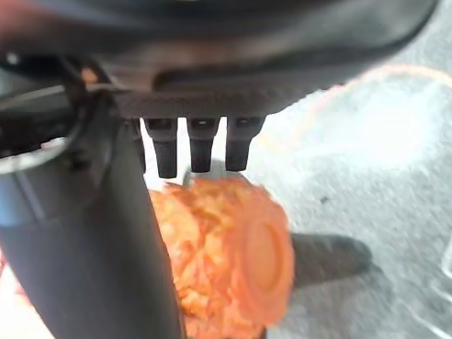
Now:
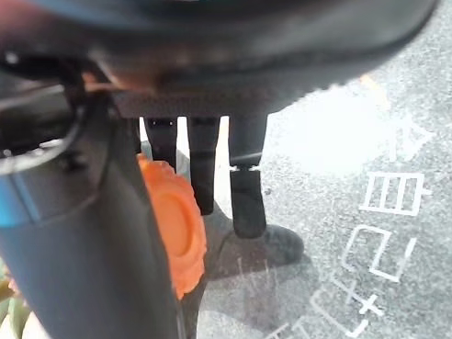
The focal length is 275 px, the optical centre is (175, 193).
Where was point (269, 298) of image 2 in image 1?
[337, 312]
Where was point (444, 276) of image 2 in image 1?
out of view
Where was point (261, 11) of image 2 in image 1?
on the gripper
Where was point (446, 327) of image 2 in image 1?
out of view
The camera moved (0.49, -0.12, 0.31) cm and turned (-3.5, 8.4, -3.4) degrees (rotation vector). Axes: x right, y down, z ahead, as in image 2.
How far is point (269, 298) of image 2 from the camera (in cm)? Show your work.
In image 1: (337, 312)
Lens distortion: small
Corrected for the turn = (337, 312) rotated by (3.5, -8.4, 3.4) degrees = (278, 293)
Shift in x = 278 - 269 = 9 px, too small to triangulate
Estimated depth ≈ 12.5 cm
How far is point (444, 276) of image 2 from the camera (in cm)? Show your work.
In image 1: out of view, so can't triangulate
Estimated depth ≈ 8.9 cm
